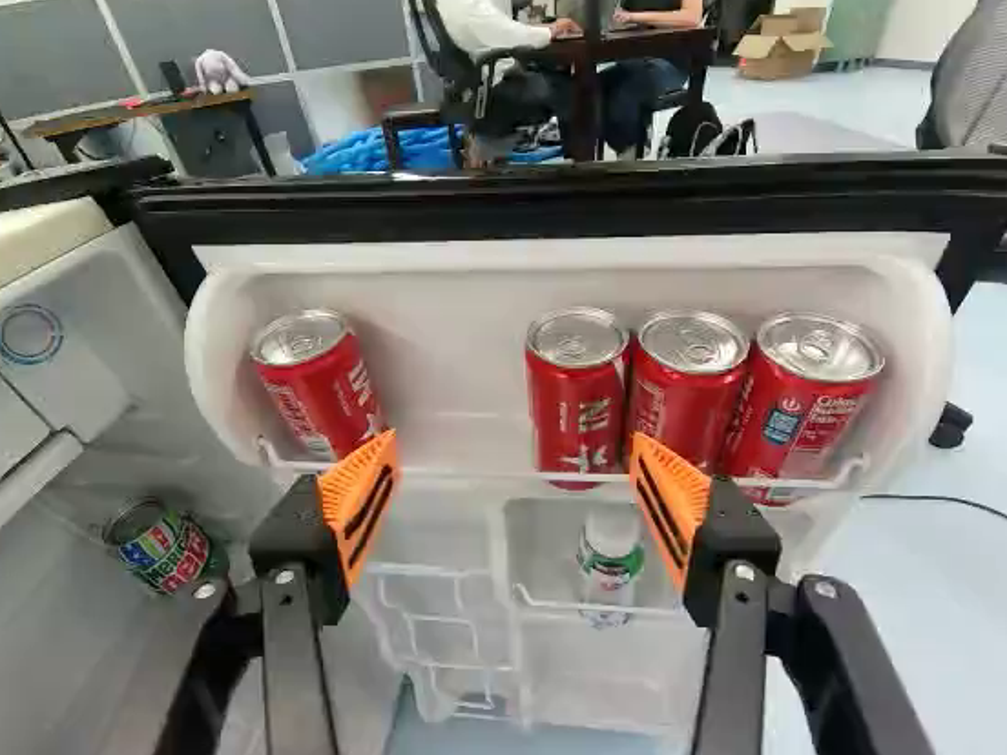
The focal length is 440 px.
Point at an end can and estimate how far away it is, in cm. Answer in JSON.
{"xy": [799, 402], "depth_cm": 20.7}
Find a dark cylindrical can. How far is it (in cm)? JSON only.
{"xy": [163, 546], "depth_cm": 40.1}
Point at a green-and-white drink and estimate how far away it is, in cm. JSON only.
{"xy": [610, 564], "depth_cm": 33.4}
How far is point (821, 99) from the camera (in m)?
4.070
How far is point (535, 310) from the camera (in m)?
0.260
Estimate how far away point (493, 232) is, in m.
0.234
